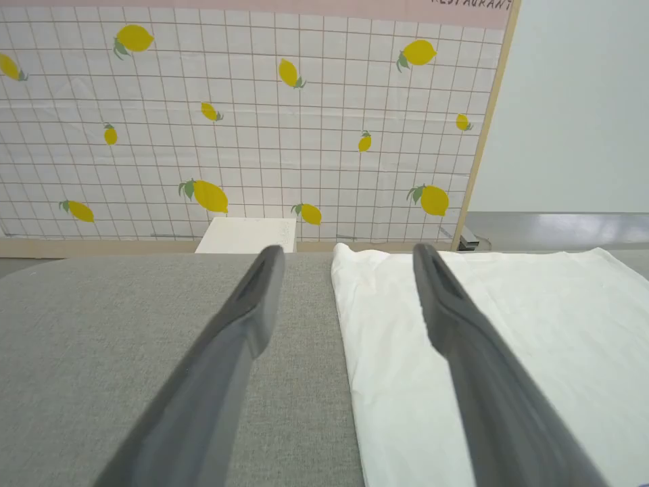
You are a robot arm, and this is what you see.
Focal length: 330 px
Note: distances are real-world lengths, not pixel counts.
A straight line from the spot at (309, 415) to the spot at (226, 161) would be 0.708m long.
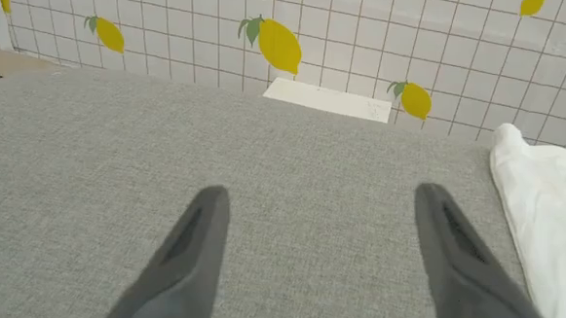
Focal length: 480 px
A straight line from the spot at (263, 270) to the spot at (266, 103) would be 0.179m long.
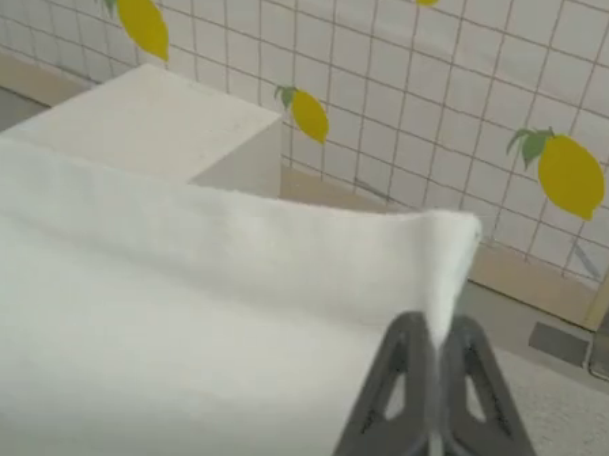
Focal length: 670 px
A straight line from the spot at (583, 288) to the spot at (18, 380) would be 0.715m long.
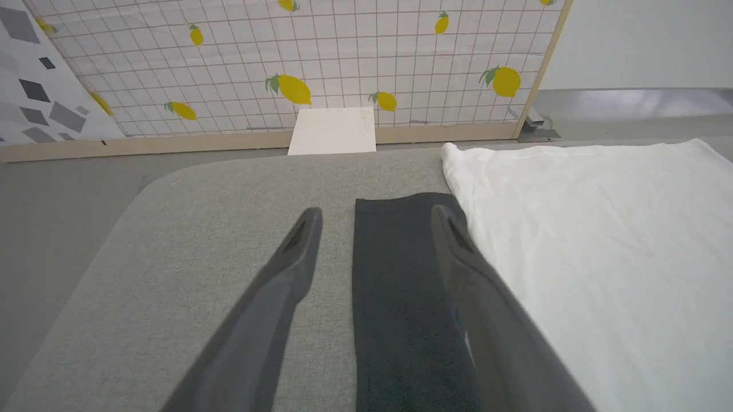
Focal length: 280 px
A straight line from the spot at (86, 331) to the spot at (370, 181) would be 0.301m long.
